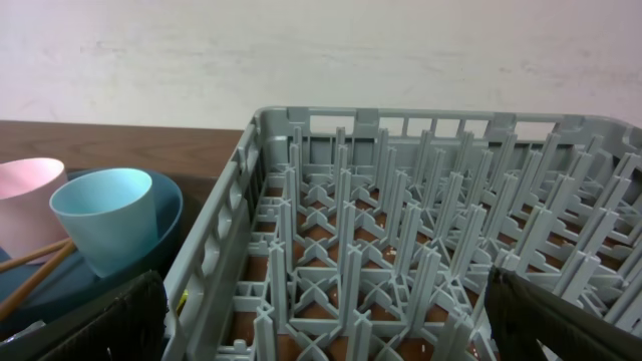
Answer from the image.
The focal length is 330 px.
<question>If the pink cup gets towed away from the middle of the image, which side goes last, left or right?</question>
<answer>right</answer>
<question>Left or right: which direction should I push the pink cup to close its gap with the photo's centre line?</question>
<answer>right</answer>
